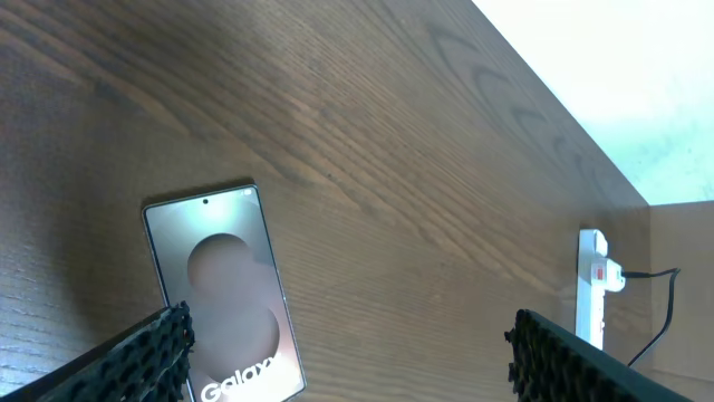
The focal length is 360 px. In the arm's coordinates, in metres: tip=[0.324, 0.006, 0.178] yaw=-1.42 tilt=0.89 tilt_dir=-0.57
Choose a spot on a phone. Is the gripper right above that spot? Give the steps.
Phone: pixel (216, 269)
Spot straight below the gripper: (181, 288)
Offset right in the image ≈ 0.021 m
Offset up in the image ≈ 0.013 m
Image right, in the arm's axes = (cos(yaw), sin(yaw)) = (cos(-1.42), sin(-1.42)) = (0.150, -0.989)
Image up, in the arm's axes = (-sin(yaw), cos(yaw)) = (0.989, 0.150)
Move = offset right × image right + offset up × image up = 0.021 × (0.150, -0.989) + 0.013 × (0.989, 0.150) = (0.016, -0.019) m
Goal = tip + move = (0.324, 0.006) + (0.016, -0.019) = (0.340, -0.013) m
Length of the move = √(0.016² + (-0.019)²) = 0.025 m
Lined up (within 0.02 m)? 0.025 ≥ 0.02, so no
